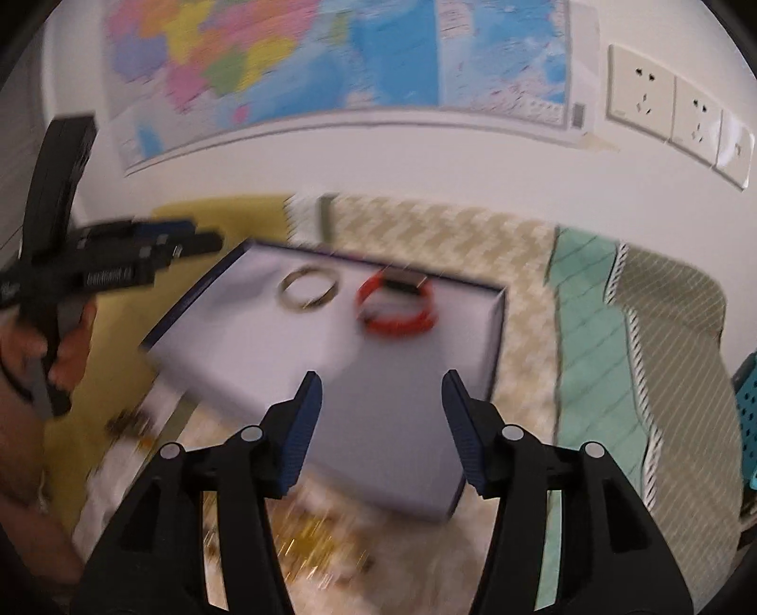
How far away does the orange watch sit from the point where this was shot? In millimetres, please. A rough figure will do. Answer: 257
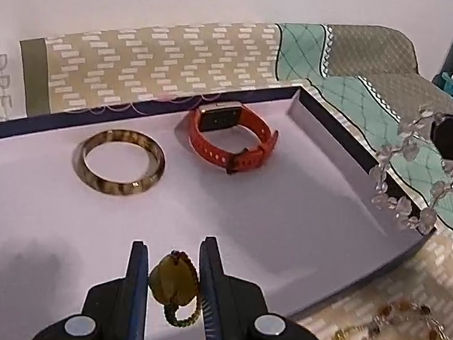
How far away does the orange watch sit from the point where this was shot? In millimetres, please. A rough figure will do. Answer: 314
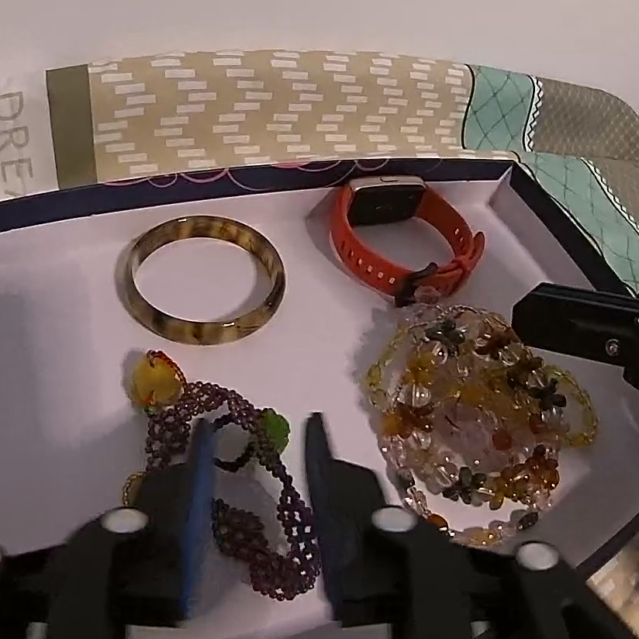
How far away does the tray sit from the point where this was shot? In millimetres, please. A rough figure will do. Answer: 135
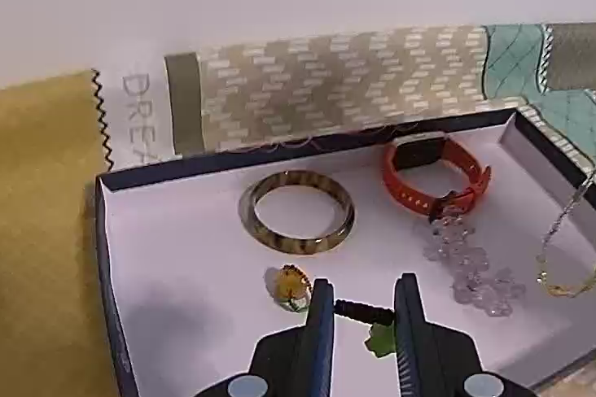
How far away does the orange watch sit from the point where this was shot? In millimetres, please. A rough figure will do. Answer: 331
